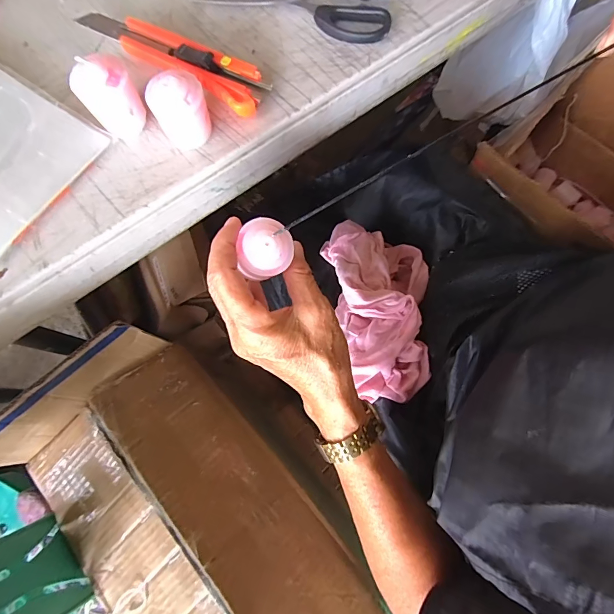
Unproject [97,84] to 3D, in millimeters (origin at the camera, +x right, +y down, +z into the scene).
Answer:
(-142, -151, 249)

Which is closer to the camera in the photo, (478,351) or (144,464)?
(478,351)

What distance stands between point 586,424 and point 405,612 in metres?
0.200

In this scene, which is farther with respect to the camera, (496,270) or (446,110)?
(446,110)

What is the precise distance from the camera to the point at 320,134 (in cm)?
32.7

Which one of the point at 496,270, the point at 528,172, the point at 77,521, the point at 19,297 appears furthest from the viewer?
the point at 528,172

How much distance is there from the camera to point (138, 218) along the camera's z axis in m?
0.276

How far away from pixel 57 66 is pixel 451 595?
491mm

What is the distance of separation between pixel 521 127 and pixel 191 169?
484 millimetres

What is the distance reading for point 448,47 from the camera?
0.337 meters

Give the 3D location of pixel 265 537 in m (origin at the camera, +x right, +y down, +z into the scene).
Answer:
(-0.045, 0.252, 0.401)

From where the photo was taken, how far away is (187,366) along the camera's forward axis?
0.481 m

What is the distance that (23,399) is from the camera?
383mm

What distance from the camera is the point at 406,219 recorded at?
18.43 inches

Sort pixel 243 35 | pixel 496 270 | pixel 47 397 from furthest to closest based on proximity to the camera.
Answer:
pixel 47 397
pixel 496 270
pixel 243 35

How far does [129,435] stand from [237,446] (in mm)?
125

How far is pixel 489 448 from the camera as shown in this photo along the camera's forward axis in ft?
0.647

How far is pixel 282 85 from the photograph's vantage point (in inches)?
11.70

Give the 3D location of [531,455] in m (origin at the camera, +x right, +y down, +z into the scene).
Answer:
(0.109, 0.072, 0.179)

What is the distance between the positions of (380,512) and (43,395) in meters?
0.369

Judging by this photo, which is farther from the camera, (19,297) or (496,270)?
(496,270)

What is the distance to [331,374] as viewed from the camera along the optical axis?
23.7 centimetres

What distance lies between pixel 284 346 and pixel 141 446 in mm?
293
